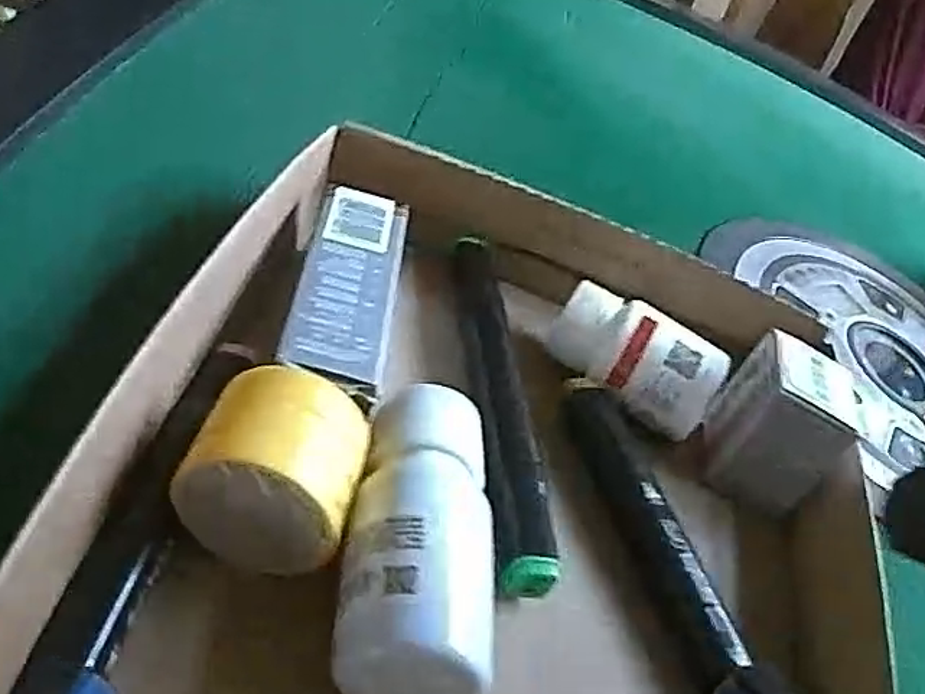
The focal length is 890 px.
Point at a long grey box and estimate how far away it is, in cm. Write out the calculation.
Position in the image: (348, 305)
Opposite edges: (302, 270), (397, 300)
Apparent span = √((397 − 302)² + (300 − 270)²) = 100 px
Actual span ≈ 2.8 cm
Distance from the camera = focal length × actual span / apparent span = 890 × 2.8 / 100 = 24.9 cm
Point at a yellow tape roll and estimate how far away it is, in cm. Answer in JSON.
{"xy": [270, 469], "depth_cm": 18.5}
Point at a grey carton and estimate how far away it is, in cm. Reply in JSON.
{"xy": [781, 414], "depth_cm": 25.7}
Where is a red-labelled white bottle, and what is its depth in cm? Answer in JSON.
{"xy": [637, 352], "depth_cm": 27.2}
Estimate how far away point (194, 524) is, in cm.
20.2
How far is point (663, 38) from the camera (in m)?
0.619
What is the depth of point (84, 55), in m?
0.345
